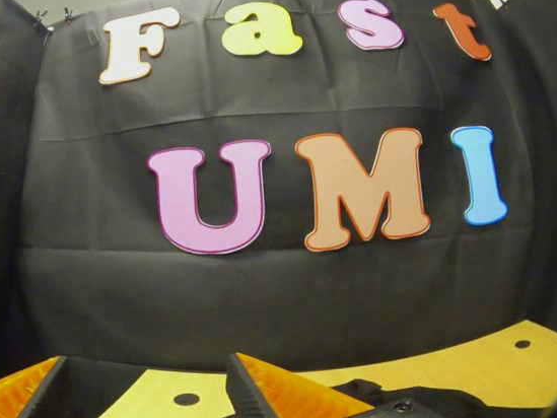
**Along the viewing direction, how far away is the surface at 208,260? A rough figure will do.**
28 inches.

**Along the viewing direction, how far away is the surface at 136,339? A rough figure will do.**
26 inches.

**Along the viewing direction, how far away is the surface at 193,389? A rough figure will do.**
22 inches.

**Along the viewing direction, how far away is the surface at 373,365? A rough figure will do.**
27 inches.

